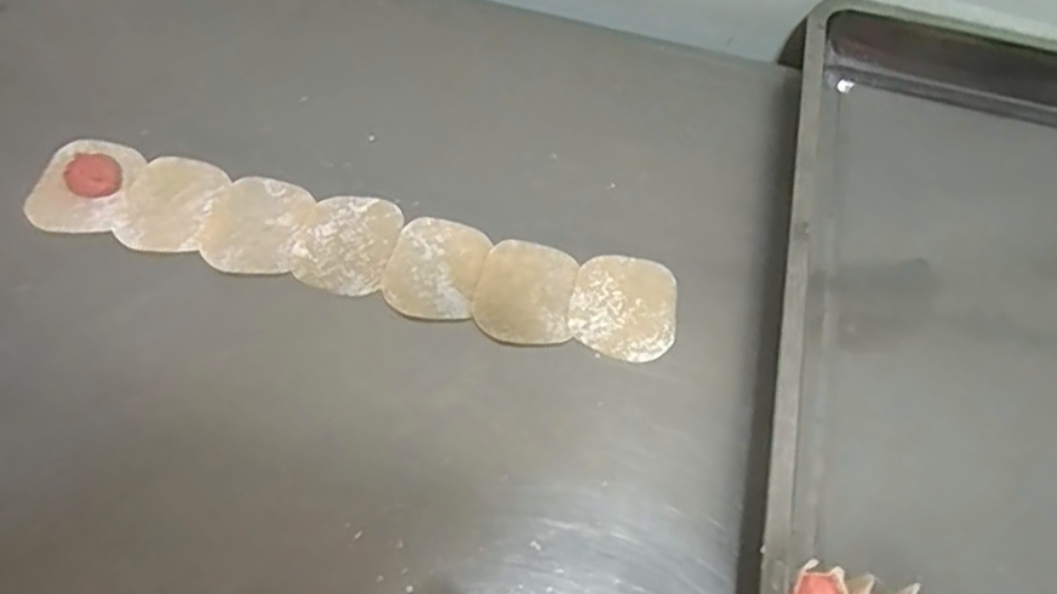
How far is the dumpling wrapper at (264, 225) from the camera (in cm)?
56.0
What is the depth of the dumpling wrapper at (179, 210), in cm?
56.2
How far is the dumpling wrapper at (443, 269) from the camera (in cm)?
54.9
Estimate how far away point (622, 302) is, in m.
0.543
